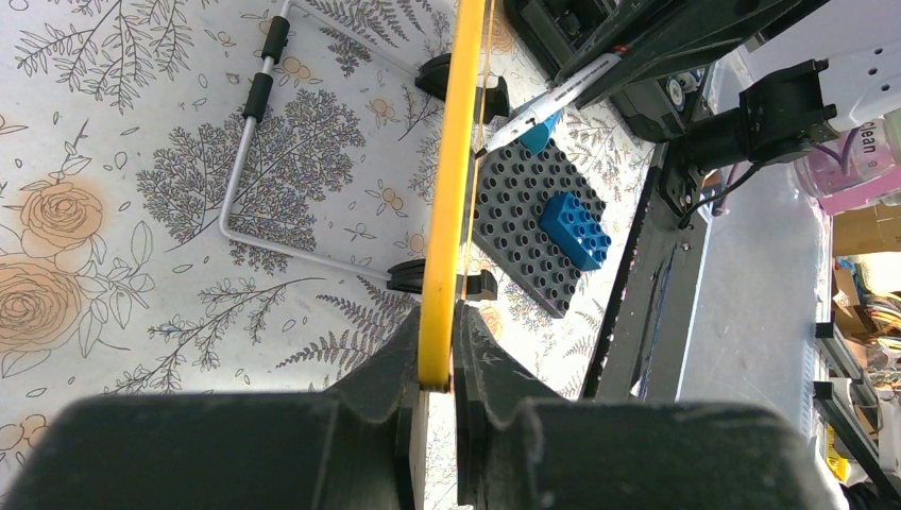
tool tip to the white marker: 13.1 centimeters
